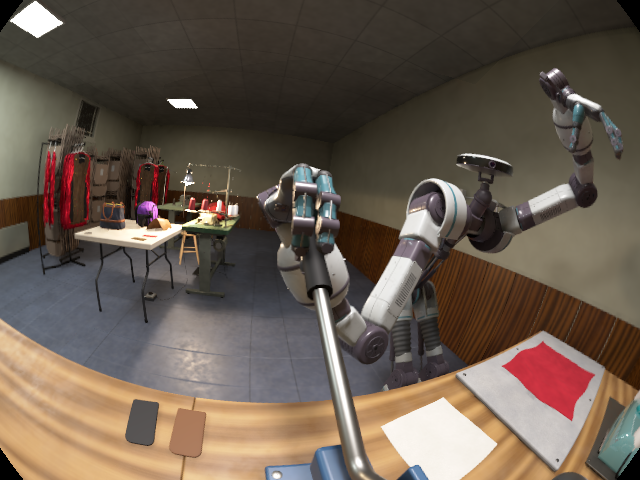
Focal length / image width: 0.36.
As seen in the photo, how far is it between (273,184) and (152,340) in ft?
18.469

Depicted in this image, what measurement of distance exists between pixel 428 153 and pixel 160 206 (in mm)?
4126

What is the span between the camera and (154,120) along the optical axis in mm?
4632

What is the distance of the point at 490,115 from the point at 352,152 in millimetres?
3669

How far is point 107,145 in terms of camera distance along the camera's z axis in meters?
3.555

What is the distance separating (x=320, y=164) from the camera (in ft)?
21.705

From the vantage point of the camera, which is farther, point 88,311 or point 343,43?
point 343,43

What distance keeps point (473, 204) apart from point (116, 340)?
7.727ft

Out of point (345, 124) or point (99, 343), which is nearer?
point (99, 343)

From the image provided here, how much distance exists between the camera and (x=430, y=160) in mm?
2426

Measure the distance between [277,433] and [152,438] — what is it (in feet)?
0.568

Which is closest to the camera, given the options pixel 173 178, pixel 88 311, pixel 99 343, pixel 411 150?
pixel 99 343

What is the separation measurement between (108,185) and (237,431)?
18.903ft

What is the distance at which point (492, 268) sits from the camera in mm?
1527

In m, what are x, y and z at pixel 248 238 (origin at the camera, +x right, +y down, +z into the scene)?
(-1.706, -0.036, 5.309)

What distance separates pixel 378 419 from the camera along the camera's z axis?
27.3 centimetres

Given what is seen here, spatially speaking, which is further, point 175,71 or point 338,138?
point 338,138

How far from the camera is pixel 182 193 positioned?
5811mm

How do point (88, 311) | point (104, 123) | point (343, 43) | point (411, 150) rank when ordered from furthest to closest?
point (104, 123) → point (411, 150) → point (343, 43) → point (88, 311)

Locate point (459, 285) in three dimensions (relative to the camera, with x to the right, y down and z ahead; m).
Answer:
(1.321, 0.431, 1.873)

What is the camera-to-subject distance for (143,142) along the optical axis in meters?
5.123

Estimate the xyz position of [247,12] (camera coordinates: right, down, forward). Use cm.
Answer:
(-67.2, -210.8, 130.4)

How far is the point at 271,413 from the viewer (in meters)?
0.267
